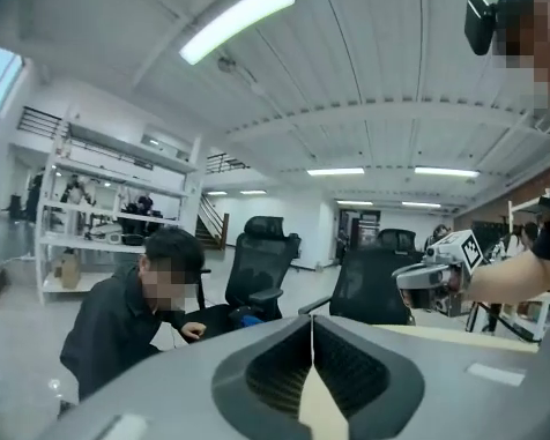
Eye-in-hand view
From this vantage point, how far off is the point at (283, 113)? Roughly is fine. From the viewpoint of this photo, the point at (283, 113) is 2.6 meters away.
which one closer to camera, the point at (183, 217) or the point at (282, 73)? Comparing the point at (183, 217) and the point at (282, 73), the smaller distance from the camera belongs to the point at (282, 73).
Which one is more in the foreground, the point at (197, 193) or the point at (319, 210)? Comparing the point at (197, 193) and the point at (319, 210), the smaller distance from the camera belongs to the point at (197, 193).
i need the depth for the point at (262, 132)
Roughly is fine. The point at (262, 132) is at a depth of 3.0 meters.
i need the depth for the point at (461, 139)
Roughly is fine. In this image, the depth of the point at (461, 139) is roughly 1.7 meters.
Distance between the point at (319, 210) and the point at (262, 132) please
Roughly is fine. Straight-line distance, the point at (319, 210) to the point at (262, 132): 3.1 meters.
